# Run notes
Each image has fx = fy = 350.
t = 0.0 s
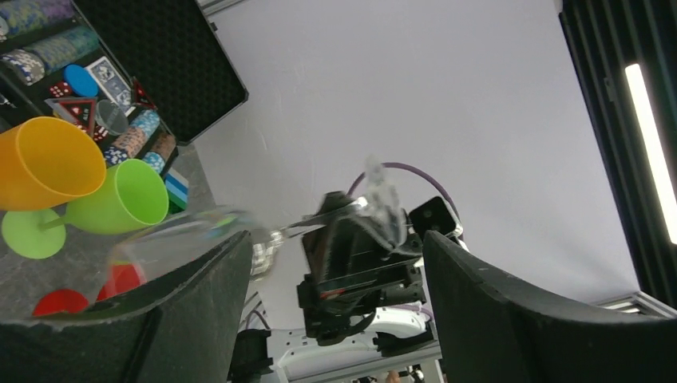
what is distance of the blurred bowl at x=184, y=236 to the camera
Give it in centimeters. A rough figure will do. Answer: 21 cm
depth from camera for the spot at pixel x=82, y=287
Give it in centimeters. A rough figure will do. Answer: 47 cm
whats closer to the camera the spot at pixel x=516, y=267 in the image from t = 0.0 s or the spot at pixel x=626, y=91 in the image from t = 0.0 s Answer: the spot at pixel x=516, y=267 in the image from t = 0.0 s
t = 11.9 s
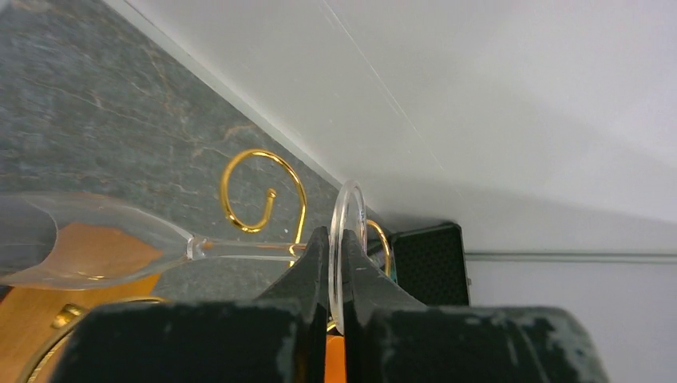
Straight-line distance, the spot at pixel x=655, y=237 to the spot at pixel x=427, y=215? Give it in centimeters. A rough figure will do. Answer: 52 cm
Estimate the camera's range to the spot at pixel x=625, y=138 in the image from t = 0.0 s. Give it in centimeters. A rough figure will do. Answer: 229 cm
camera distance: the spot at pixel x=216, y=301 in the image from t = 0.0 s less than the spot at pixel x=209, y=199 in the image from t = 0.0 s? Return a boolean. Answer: true
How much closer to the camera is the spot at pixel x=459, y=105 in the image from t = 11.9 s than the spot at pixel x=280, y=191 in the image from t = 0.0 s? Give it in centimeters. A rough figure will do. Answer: 36 cm
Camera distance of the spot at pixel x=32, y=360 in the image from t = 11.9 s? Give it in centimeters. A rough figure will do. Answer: 33 cm
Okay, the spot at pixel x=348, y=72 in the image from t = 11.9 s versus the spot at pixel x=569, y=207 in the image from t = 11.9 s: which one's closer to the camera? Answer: the spot at pixel x=348, y=72 in the image from t = 11.9 s
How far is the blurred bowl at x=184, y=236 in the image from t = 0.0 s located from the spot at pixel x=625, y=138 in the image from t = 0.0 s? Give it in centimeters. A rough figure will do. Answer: 291 cm
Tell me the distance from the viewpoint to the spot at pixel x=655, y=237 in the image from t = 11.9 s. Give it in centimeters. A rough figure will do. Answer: 80 cm
